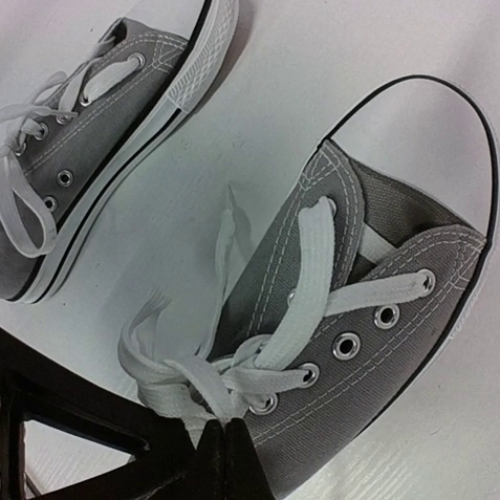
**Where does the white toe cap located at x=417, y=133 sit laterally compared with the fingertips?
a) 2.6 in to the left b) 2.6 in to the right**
b) 2.6 in to the right

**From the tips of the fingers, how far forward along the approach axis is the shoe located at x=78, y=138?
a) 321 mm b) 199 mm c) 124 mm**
c) 124 mm

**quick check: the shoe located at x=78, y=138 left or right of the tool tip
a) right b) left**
b) left

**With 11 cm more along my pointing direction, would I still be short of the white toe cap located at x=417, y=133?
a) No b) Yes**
a) No

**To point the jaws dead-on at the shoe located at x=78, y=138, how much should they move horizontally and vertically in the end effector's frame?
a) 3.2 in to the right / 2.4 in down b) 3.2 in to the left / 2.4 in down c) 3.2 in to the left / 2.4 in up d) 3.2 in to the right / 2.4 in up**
c) 3.2 in to the left / 2.4 in up

